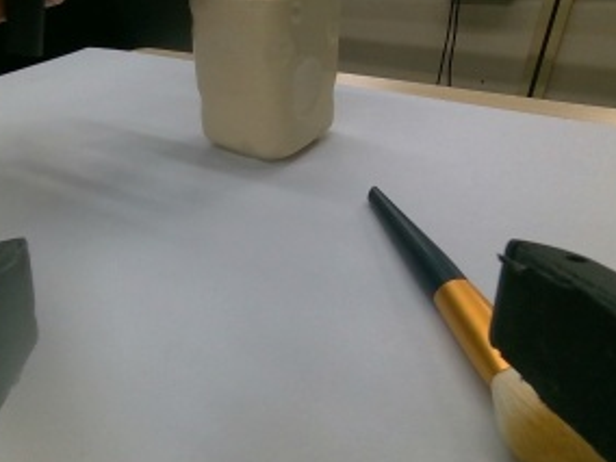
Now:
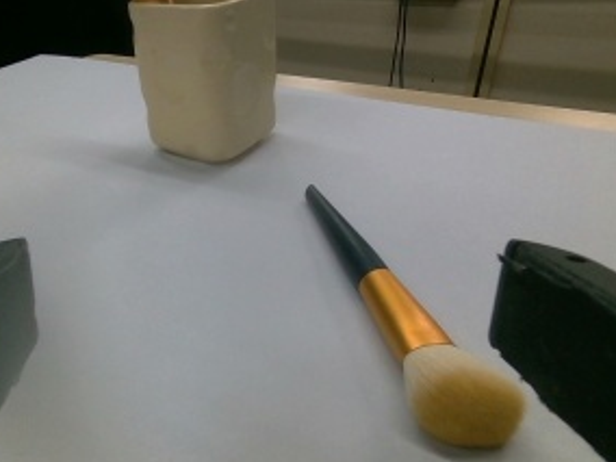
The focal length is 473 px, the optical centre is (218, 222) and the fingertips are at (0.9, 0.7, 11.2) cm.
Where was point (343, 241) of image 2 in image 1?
[414, 248]
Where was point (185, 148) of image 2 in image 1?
[240, 144]
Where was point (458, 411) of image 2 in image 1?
[562, 442]
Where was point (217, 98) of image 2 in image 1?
[278, 94]
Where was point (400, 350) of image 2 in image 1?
[487, 369]
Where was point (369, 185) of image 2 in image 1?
[435, 189]
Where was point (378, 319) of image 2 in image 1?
[458, 334]
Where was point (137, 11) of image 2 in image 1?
[198, 2]
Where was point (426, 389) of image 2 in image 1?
[523, 414]
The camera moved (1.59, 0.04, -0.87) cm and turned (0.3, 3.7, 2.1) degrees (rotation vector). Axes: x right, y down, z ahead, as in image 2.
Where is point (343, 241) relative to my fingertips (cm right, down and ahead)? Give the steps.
Match in image 1: (414, 248)
Lens distortion: small
With the camera's turn undone = (414, 248) rotated by (-0.3, -3.7, -2.1) degrees = (380, 243)
Parallax in x = 380 - 343 = 37 px
Pixels from centre = 380 - 218 = 162 px
Depth = (focal length * move right - pixels from centre * move ahead) / parallax = (473 * 1.59 - 162 * (-0.87)) / 37 = (752.07 - (-140.94)) / 37 = 893.01 / 37 = 24.1 cm
Right of the camera = (x - centre x) * depth / focal length = (343 - 218) * 24.1 / 473 = 6.4 cm
Down from the camera = (y - centre y) * depth / focal length = (241 - 222) * 24.1 / 473 = 1.0 cm
From the fingertips = (right, down, depth) - fingertips = (6.4, 1.0, 24.1) - (0.9, 0.7, 11.2) = (5.5, 0.3, 12.9) cm
Between the fingers? no
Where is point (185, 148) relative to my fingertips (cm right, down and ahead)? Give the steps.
Match in image 1: (240, 144)
Lens distortion: small
With the camera's turn undone = (240, 144) rotated by (-0.3, -3.7, -2.1) degrees = (207, 146)
Parallax in x = 207 - 185 = 22 px
Pixels from centre = 207 - 218 = -11 px
Depth = (focal length * move right - pixels from centre * move ahead) / parallax = (473 * 1.59 - (-11) * (-0.87)) / 22 = (752.07 - 9.57) / 22 = 742.5 / 22 = 33.8 cm
Right of the camera = (x - centre x) * depth / focal length = (185 - 218) * 33.8 / 473 = -2.4 cm
Down from the camera = (y - centre y) * depth / focal length = (148 - 222) * 33.8 / 473 = -5.3 cm
From the fingertips = (right, down, depth) - fingertips = (-2.4, -5.3, 33.8) - (0.9, 0.7, 11.2) = (-3.3, -6.0, 22.6) cm
Between the fingers? no
